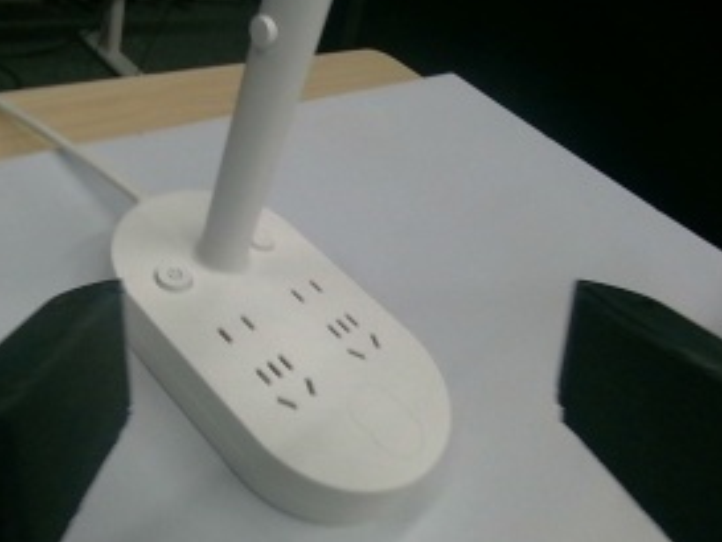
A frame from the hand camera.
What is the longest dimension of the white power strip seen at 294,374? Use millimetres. Approximately 172 mm.
